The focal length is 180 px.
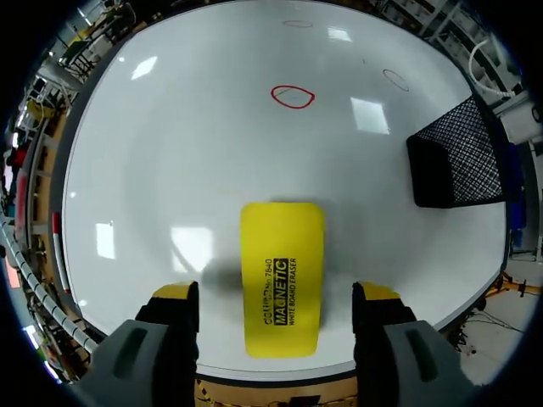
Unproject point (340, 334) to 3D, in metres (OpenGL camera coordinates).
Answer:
(0.056, -0.111, -0.120)

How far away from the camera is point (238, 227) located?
12.6cm

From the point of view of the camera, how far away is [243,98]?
0.446ft

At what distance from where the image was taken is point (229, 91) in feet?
0.448

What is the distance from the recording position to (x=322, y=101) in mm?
137

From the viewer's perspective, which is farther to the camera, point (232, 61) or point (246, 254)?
point (232, 61)

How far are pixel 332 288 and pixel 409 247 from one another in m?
0.083

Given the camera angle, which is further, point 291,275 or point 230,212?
point 230,212

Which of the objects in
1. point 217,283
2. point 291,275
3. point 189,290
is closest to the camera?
point 189,290

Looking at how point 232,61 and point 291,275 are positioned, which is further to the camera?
point 232,61

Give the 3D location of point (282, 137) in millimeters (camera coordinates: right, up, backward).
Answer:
(6, 55, -133)

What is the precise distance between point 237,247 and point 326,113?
0.132 m

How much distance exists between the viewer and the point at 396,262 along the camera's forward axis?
126 millimetres

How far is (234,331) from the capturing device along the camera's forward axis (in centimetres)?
11.9

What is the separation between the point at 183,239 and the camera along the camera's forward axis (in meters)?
0.125

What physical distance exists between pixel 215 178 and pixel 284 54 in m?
0.156

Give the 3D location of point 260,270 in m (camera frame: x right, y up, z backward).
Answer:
(-0.009, -0.036, -0.099)

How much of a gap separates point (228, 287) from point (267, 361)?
0.274 ft

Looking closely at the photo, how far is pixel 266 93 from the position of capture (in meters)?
0.137

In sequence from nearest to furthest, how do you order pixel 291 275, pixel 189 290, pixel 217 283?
1. pixel 189 290
2. pixel 291 275
3. pixel 217 283

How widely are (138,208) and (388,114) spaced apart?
25.7 centimetres

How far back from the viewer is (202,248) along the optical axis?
0.409 ft
